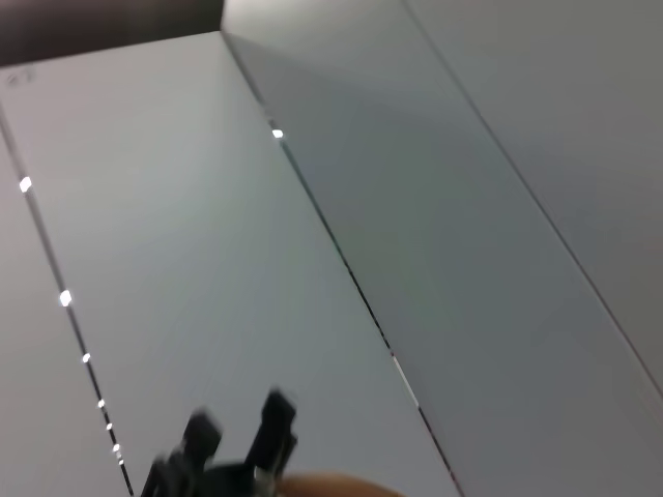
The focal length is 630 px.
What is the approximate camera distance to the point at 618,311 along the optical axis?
0.634 meters

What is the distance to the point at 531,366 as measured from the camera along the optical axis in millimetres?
753

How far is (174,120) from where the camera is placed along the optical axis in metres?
1.062

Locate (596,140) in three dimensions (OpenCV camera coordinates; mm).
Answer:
(245, -104, 603)

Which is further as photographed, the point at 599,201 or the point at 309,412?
the point at 309,412

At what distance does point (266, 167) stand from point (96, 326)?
0.381m

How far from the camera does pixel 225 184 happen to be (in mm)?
1036

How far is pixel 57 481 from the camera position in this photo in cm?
77.7

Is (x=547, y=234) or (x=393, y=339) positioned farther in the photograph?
(x=393, y=339)

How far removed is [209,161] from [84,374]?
0.395 m

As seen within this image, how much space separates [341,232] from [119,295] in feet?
1.153

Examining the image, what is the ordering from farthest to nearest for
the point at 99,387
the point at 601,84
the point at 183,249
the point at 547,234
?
the point at 183,249 → the point at 99,387 → the point at 547,234 → the point at 601,84

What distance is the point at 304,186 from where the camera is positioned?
1.071 metres

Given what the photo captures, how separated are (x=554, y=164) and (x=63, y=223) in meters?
0.689

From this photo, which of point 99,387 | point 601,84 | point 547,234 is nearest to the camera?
point 601,84

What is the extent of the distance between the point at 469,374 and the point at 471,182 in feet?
0.880

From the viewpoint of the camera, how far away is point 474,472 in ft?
2.911

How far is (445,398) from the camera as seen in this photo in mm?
903

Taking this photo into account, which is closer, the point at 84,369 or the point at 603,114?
the point at 603,114

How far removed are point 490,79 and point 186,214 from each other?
52.4 cm

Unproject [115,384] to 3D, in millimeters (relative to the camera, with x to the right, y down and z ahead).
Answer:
(-299, 181, 848)

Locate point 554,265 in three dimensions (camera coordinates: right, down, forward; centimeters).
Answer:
(23.4, 1.7, 68.2)

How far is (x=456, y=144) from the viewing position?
0.752 m
